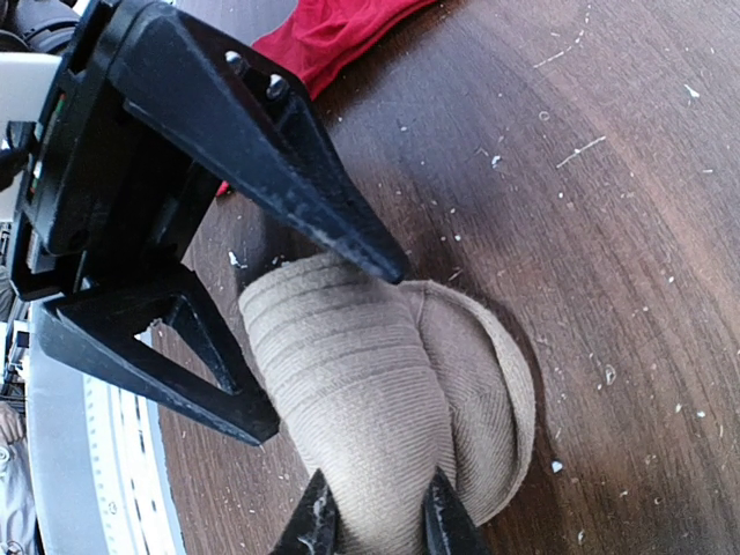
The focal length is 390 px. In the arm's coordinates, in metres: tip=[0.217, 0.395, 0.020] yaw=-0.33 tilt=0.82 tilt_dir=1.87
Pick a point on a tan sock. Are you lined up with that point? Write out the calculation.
Tan sock: at (399, 382)
Spot straight below the gripper: (417, 468)
Offset right in the picture ≈ 0.013 m, ignoring height (the point only appears left of the landing spot because of the viewpoint)
Offset up in the picture ≈ 0.029 m
Picture right, in the arm's axes = (cos(yaw), sin(yaw)) = (cos(-0.33), sin(-0.33)) = (0.946, -0.324)
Picture up, in the arm's axes = (-sin(yaw), cos(yaw)) = (0.324, 0.946)
Move = offset right × picture right + offset up × picture up = 0.013 × (0.946, -0.324) + 0.029 × (0.324, 0.946) = (0.022, 0.023) m
New position = tip + move = (0.217, 0.395) + (0.022, 0.023) = (0.239, 0.418) m
Length of the move = √(0.022² + 0.023²) = 0.032 m
Lined up (within 0.02 m)? 0.032 ≥ 0.02, so no
